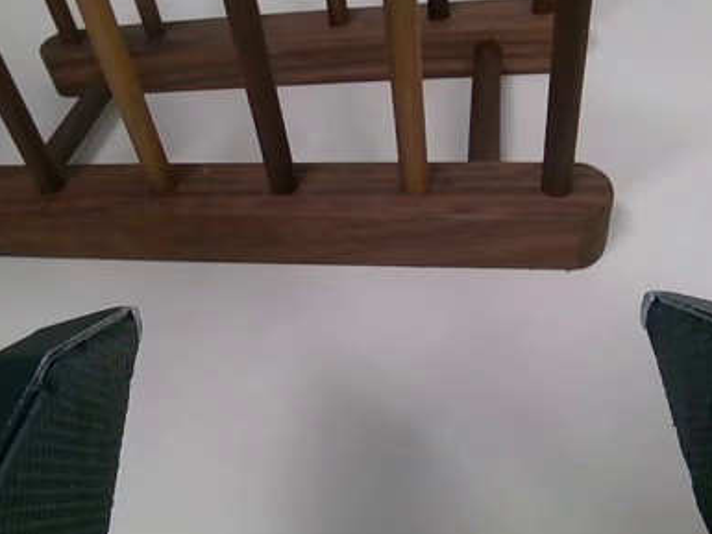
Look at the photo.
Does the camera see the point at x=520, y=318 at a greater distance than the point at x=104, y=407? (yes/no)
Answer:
yes
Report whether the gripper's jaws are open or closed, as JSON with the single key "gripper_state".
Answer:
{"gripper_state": "open"}
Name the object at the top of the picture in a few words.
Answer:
a dark wooden rack with pegs
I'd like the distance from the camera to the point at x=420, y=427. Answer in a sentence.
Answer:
The range from the camera to the point at x=420, y=427 is 165 mm.
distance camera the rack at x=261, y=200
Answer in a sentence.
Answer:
The distance from the camera to the rack at x=261, y=200 is 205 mm.
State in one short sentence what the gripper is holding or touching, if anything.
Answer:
The gripper isn't holding anything.
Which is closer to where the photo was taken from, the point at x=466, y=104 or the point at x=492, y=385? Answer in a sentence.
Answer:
In the depth comparison of the point at x=466, y=104 and the point at x=492, y=385, the closer one is the point at x=492, y=385.
